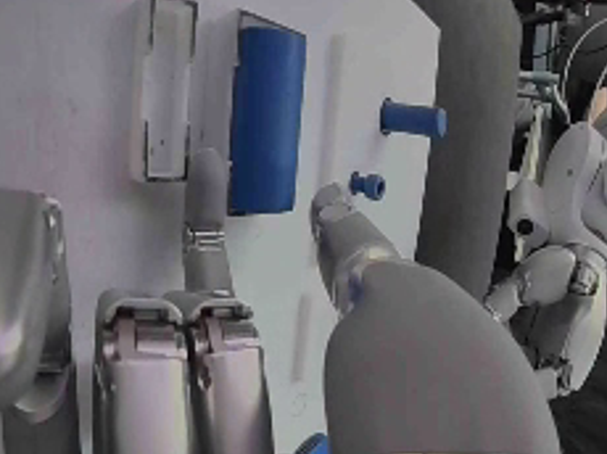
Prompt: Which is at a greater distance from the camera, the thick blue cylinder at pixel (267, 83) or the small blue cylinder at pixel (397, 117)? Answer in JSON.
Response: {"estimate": "small blue cylinder"}

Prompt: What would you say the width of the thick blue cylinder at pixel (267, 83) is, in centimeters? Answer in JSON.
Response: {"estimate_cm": 2.6}

